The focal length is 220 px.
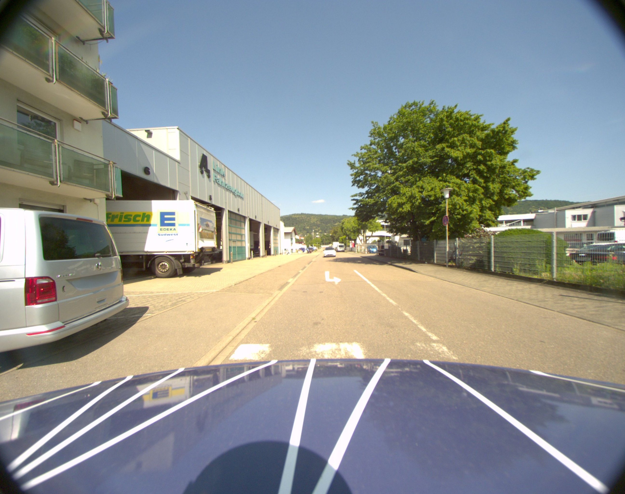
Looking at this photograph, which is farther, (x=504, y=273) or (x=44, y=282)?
(x=504, y=273)

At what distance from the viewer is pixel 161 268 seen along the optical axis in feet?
33.4

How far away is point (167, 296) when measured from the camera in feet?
23.6

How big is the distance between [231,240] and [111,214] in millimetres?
10925

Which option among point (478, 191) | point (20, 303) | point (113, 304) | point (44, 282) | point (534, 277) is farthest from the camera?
point (478, 191)

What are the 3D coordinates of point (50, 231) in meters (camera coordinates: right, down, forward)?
(-3.36, -0.23, 2.80)

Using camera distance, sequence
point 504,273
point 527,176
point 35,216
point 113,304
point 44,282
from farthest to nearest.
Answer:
point 527,176 > point 504,273 > point 35,216 > point 113,304 > point 44,282

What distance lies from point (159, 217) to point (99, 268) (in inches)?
300

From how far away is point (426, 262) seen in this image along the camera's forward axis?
16.3m

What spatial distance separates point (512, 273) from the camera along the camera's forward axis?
29.0 ft

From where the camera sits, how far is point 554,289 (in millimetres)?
6742

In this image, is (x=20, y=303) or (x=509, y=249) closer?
(x=20, y=303)

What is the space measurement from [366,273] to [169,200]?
12.3 meters

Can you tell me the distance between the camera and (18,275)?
2405 mm

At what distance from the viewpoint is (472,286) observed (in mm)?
8158

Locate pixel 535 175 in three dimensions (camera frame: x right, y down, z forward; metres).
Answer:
(13.91, -4.62, 13.76)

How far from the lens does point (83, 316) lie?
123 inches

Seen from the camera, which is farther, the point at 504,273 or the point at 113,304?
the point at 504,273

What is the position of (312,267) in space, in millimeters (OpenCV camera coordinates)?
(-77, 1457, 17556)

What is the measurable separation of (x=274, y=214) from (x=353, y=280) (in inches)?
1113

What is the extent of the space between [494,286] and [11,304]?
37.1 ft

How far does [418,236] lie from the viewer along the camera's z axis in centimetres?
1886

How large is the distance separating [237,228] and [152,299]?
51.7 feet
